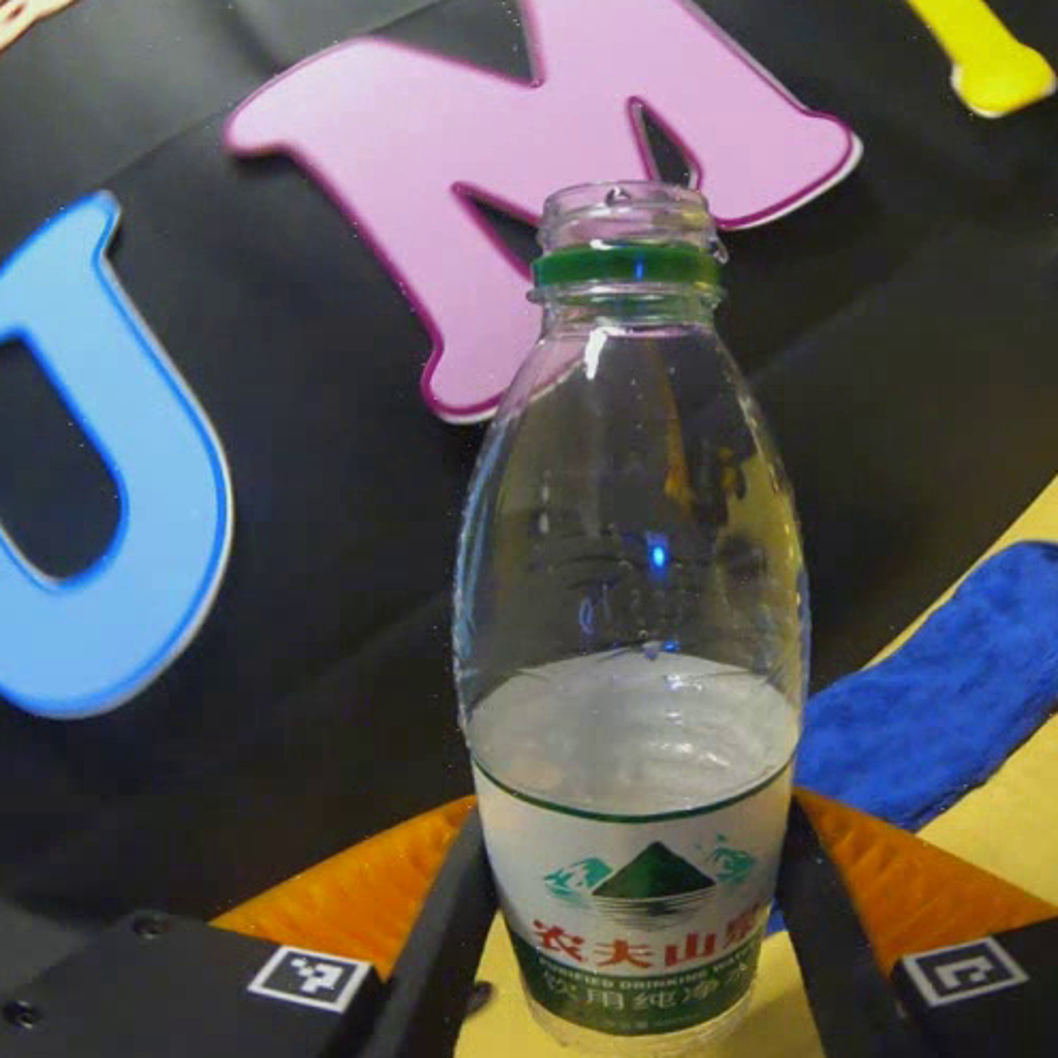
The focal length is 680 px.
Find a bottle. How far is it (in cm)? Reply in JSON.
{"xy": [627, 573], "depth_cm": 9.6}
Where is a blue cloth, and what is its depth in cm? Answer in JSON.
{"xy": [1016, 633], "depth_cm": 33.4}
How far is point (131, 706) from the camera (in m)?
0.336
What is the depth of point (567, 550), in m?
0.097
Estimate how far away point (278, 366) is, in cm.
34.5
